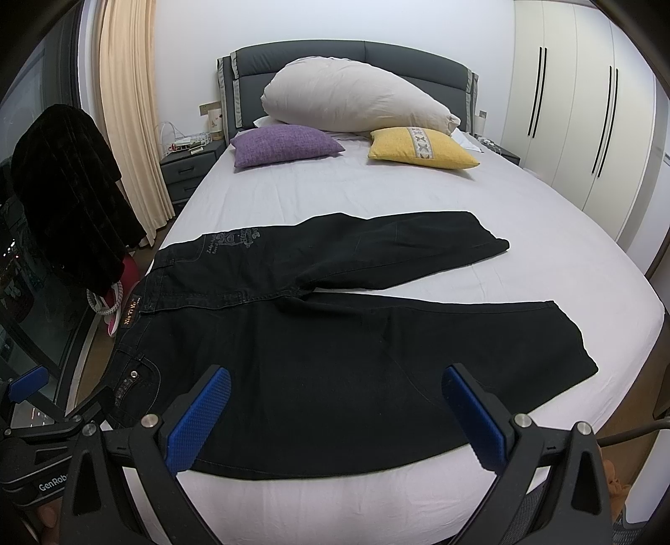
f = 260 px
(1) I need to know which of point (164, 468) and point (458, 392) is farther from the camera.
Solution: Point (458, 392)
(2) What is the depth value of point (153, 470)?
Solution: 4.4 cm
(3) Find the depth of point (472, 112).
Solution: 178.1 cm
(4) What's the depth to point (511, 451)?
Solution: 5.5 cm
